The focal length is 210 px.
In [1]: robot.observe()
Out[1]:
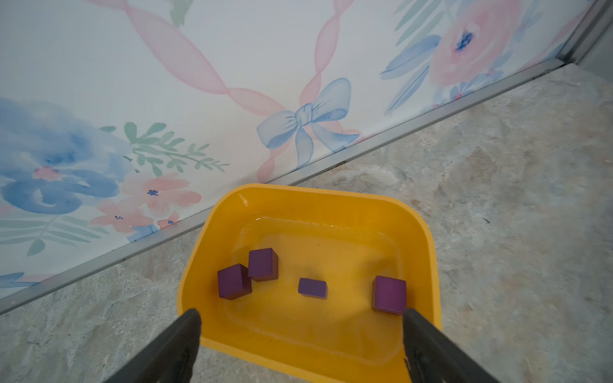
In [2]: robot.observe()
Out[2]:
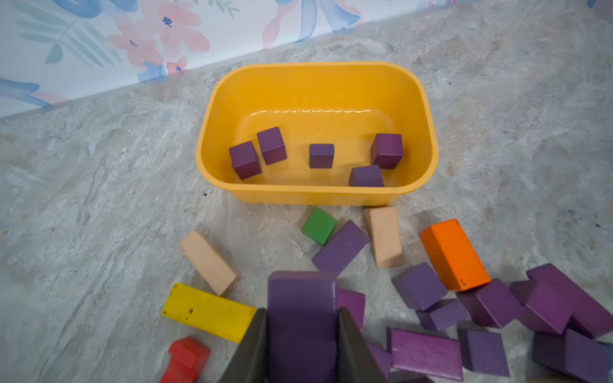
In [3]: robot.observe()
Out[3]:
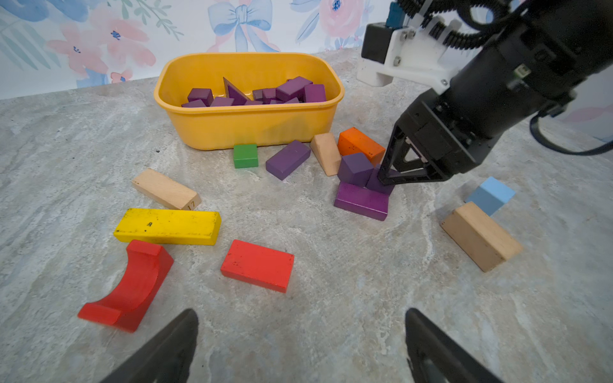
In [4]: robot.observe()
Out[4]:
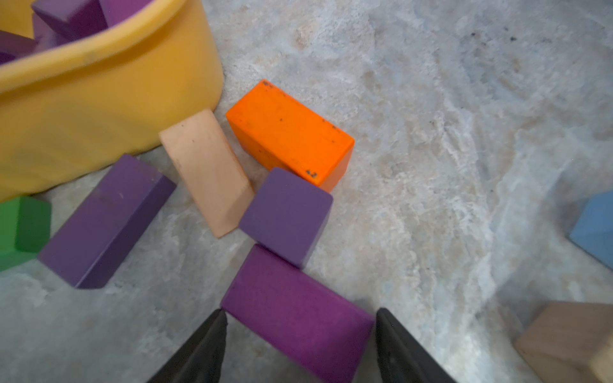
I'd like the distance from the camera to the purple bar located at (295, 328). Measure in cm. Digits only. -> 8.5
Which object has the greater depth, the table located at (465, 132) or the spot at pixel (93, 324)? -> table located at (465, 132)
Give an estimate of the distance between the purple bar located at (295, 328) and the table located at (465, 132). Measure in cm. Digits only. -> 13.9
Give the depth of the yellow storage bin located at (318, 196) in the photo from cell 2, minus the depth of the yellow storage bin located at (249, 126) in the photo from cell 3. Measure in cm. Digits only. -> -6.3
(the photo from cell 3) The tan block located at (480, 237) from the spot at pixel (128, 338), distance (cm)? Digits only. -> 33.1
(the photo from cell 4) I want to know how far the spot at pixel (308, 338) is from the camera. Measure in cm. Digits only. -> 8.3
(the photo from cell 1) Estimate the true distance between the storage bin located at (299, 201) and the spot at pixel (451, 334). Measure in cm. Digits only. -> 20.5
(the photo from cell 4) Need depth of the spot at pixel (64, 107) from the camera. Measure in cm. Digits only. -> 8.5
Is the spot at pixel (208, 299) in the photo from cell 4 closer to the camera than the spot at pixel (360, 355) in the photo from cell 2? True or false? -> False.
